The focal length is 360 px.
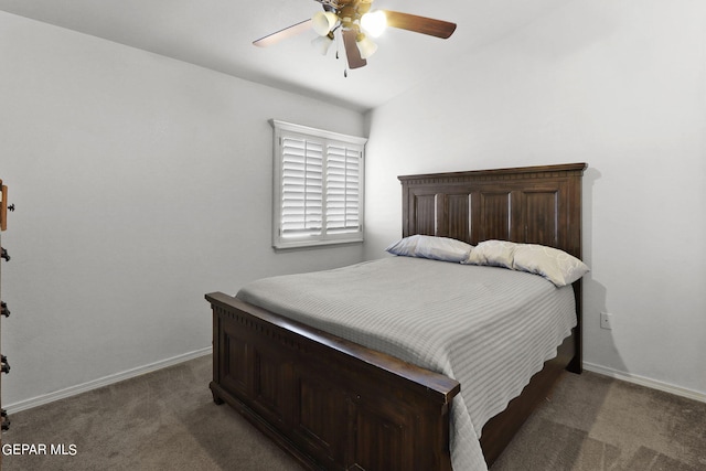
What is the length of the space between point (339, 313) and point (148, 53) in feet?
8.14

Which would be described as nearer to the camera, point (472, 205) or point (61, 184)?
point (61, 184)

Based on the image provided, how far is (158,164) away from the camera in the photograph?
2770 millimetres

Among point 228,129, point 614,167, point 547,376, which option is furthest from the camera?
point 228,129

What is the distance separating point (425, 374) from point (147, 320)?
2.40m

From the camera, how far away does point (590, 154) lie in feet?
9.10

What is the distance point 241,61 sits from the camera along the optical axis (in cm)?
296

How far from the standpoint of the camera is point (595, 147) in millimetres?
2750

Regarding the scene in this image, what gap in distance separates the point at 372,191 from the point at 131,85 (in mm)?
2591

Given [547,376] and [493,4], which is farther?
[493,4]

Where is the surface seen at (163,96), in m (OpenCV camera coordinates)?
(-1.46, -1.07, 2.78)

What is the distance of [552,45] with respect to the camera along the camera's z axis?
9.64 feet

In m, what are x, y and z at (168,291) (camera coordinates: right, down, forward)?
(-1.47, 0.45, 2.87)

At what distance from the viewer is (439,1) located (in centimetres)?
259

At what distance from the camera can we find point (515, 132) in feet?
10.4

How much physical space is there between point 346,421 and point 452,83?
327 centimetres

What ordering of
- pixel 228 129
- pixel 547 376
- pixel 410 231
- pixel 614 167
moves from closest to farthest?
pixel 547 376 → pixel 614 167 → pixel 228 129 → pixel 410 231

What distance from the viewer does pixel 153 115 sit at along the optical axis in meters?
2.73

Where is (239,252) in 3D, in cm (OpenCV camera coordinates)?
(-104, 15, 330)

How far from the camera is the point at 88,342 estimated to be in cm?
249

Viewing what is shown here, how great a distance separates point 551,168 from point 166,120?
10.0 ft

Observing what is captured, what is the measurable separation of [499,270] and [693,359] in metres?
1.34

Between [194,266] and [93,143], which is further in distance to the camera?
[194,266]
